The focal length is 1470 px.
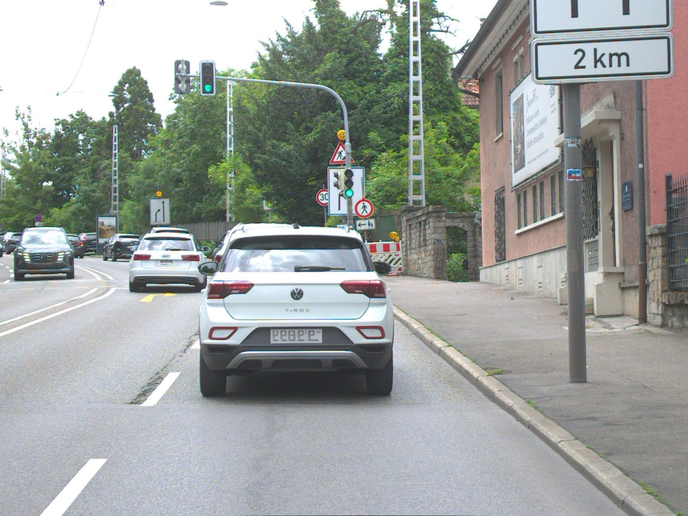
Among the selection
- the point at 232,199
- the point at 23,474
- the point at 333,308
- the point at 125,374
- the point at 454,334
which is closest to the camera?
the point at 23,474

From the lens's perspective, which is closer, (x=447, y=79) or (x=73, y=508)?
(x=73, y=508)

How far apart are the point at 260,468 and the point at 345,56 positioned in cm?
4634

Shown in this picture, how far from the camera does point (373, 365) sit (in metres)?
12.5

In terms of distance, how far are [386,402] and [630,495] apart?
5238 mm

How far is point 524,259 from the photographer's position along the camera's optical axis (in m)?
32.5

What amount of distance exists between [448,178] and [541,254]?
68.4 feet

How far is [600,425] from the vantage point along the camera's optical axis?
420 inches

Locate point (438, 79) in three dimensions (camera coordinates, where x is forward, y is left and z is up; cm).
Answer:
(5480, -351, 659)

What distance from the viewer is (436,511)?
8018 mm

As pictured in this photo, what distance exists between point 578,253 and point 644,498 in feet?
61.5

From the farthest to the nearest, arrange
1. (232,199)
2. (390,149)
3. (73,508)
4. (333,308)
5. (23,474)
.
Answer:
1. (232,199)
2. (390,149)
3. (333,308)
4. (23,474)
5. (73,508)

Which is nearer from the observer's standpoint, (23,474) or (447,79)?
(23,474)

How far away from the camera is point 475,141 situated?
5692 centimetres

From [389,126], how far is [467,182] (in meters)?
4.65

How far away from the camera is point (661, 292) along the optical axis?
20149 millimetres

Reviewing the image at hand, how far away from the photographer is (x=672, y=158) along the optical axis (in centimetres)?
2018

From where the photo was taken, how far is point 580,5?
1294 centimetres

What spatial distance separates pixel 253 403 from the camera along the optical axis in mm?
13050

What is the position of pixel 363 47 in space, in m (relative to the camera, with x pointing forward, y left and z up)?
(55.38, -0.75, 7.86)

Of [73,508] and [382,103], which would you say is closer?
[73,508]

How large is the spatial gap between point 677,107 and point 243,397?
30.5 feet

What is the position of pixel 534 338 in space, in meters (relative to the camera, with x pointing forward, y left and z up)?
(18.60, -2.41, -1.01)
